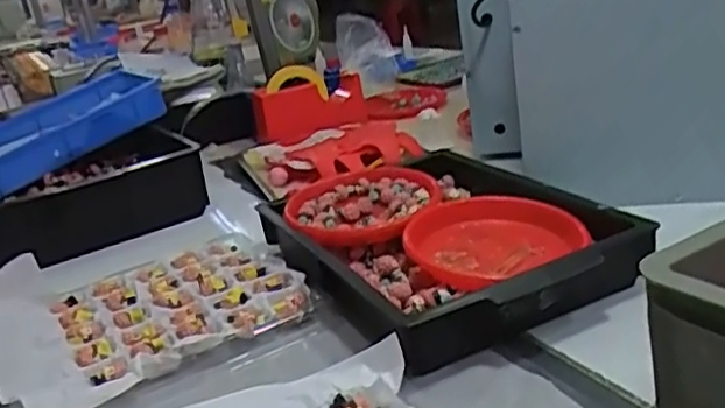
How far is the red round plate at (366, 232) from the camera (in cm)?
88.5
